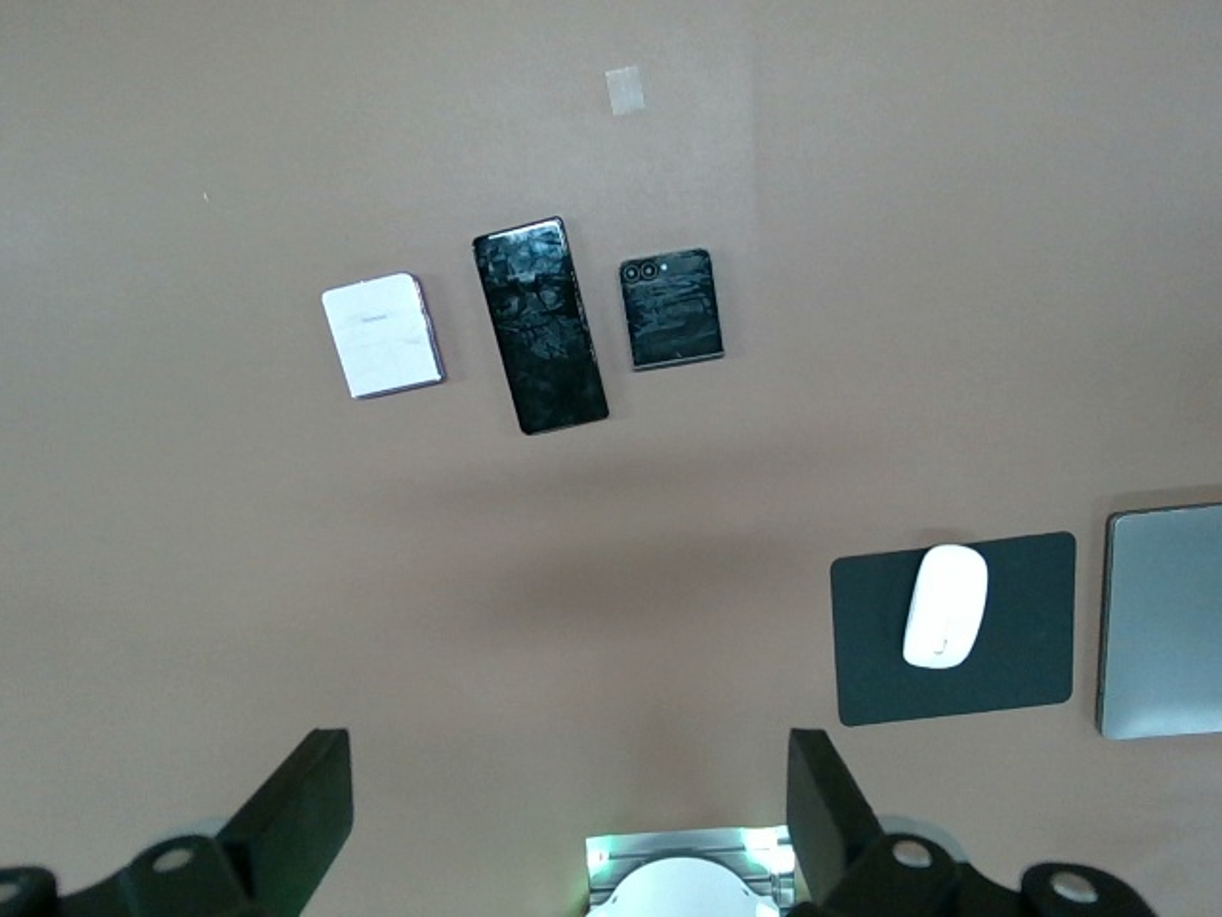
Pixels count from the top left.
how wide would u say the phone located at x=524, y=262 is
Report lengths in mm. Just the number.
71
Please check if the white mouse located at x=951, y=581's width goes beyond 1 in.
Yes
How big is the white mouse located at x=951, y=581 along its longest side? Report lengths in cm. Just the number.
11.2
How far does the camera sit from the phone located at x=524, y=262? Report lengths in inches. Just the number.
22.1
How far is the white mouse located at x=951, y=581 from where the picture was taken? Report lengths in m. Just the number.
0.616
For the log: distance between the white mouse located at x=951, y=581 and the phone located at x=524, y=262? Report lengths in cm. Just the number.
43.4
